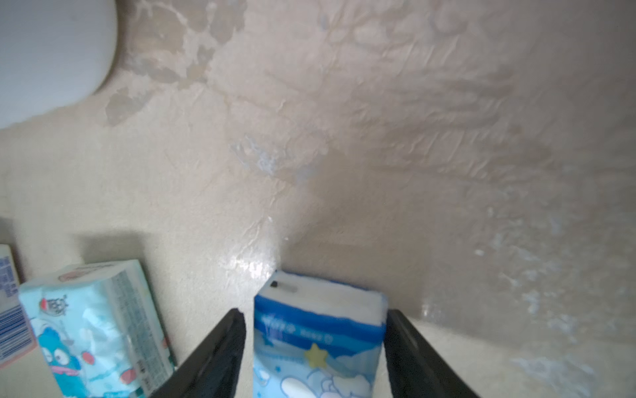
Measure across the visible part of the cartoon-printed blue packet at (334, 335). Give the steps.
Physical size ≈ 5.1 cm
Endpoints: (254, 334), (383, 336)
Size in the image = √((383 - 254)² + (336 - 334)²) = 129 px
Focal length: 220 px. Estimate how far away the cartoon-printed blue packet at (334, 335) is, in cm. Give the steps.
Depth = focal length · physical size / size in the image = 220 · 5.1 / 129 = 8.7 cm
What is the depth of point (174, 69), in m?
0.107
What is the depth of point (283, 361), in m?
0.089
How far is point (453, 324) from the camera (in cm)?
10.1
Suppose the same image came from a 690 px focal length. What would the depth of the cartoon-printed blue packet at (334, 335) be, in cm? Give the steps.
Depth = focal length · physical size / size in the image = 690 · 5.1 / 129 = 27.3 cm
